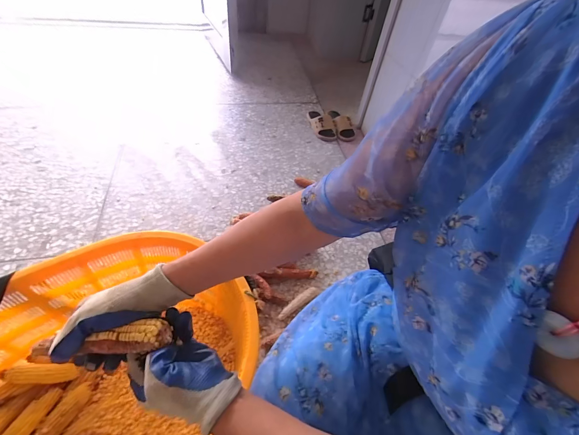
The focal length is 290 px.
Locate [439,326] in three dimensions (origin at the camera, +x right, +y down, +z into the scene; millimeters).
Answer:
(124, 90, 237)

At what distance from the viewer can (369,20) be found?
6.947 feet

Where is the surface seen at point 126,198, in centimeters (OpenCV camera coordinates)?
(-65.5, -7.6, 114.9)

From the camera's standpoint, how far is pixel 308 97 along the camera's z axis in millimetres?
1813

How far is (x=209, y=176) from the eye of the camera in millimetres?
1271

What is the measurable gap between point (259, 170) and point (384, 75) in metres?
0.892

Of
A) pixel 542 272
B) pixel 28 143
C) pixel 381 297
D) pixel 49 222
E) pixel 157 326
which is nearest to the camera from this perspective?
pixel 542 272

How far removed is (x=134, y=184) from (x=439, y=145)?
1.260m

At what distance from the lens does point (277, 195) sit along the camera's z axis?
1.213 metres

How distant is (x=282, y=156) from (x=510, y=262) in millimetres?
1284

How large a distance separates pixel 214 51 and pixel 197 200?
1.599 metres

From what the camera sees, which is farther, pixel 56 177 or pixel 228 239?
pixel 56 177

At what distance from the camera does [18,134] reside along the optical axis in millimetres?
1368

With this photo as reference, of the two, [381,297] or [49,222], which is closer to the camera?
[381,297]

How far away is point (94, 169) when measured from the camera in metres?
1.243

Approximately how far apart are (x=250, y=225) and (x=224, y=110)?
1514 millimetres

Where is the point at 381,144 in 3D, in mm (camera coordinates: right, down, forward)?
(77, -62, 242)

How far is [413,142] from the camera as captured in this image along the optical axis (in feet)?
0.752

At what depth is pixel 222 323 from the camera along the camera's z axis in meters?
0.769

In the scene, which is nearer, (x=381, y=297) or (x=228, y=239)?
(x=228, y=239)

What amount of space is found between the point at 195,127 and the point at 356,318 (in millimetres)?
1406

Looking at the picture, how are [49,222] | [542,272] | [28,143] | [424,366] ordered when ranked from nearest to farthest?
[542,272]
[424,366]
[49,222]
[28,143]

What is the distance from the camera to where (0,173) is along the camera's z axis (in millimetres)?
1202
